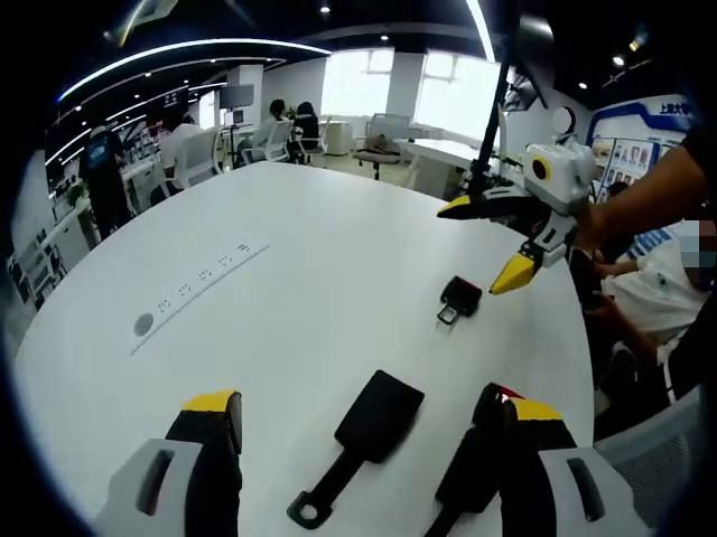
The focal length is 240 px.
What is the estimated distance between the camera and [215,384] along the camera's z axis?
0.20 meters

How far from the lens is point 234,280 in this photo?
31.1 centimetres

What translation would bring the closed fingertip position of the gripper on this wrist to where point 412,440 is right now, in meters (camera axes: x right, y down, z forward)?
(0.037, 0.084, 0.070)

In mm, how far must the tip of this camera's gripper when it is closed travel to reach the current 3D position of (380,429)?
79

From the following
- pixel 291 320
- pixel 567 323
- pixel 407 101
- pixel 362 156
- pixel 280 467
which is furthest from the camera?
pixel 407 101

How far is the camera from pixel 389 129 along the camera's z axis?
8.418ft

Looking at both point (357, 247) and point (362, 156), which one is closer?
point (357, 247)

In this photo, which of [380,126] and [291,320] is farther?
[380,126]

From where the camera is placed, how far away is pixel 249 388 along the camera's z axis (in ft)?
0.66

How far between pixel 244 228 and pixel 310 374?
34.1 cm

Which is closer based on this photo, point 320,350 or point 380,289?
point 320,350

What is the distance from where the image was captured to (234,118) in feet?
9.07

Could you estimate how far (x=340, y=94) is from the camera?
12.976 ft

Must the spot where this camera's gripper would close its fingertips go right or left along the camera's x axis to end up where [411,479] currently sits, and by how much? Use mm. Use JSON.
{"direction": "right", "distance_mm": 34}

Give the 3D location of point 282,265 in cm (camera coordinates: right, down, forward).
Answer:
(-13.3, -3.3, 34.8)

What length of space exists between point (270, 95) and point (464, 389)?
23.288ft

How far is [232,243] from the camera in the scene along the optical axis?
38.0 cm

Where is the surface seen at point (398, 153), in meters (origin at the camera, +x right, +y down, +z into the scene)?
(0.326, -1.498, 2.345)

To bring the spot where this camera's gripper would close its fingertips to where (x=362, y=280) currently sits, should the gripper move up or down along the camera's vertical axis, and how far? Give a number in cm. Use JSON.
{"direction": "up", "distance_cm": 6.9}

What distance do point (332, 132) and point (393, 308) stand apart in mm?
4434

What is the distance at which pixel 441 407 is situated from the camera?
0.21 m

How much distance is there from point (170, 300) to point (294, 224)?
0.909 ft

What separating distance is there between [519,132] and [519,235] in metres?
4.25

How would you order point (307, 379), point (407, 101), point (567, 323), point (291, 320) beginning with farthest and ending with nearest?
point (407, 101) → point (567, 323) → point (291, 320) → point (307, 379)

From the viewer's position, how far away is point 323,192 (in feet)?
1.94

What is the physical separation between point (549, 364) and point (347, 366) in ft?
0.93

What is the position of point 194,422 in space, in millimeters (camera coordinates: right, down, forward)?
(-66, 51, 60)
